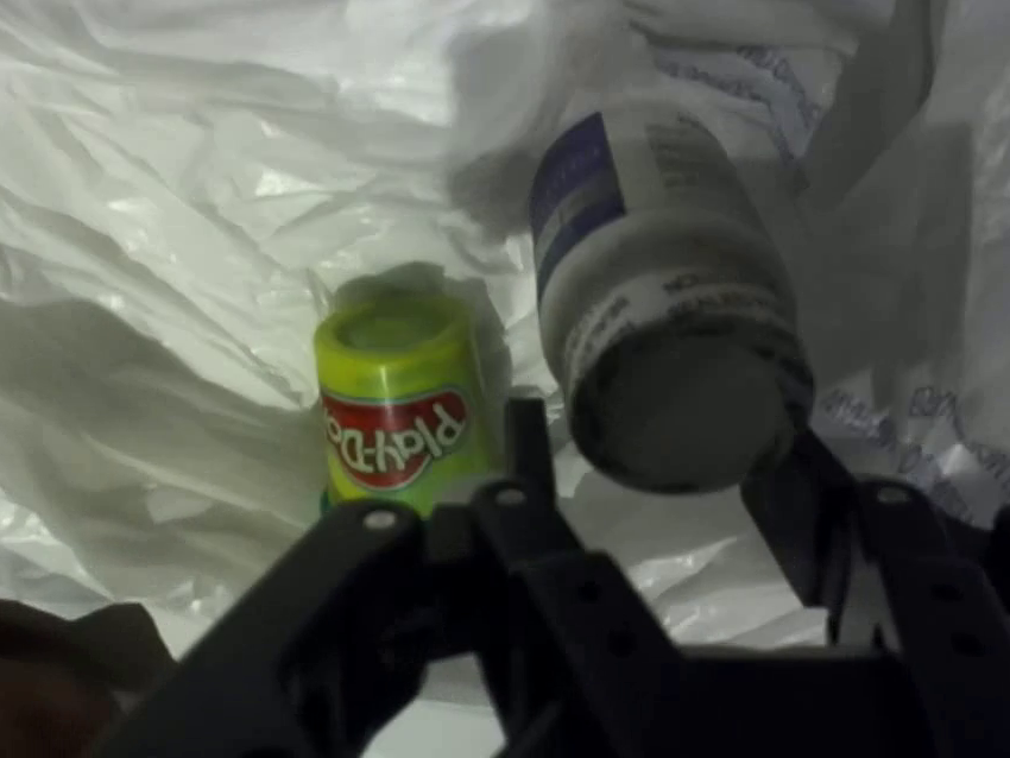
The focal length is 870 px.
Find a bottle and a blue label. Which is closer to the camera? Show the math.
Bottle: at (666, 304), depth ≈ 13.3 cm
Blue label: at (576, 189), depth ≈ 16.5 cm
Compare the depths: 13.3 < 16.5
Closer to the camera: bottle
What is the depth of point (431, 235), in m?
0.21
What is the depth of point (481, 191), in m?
0.20
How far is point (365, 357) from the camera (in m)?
0.19
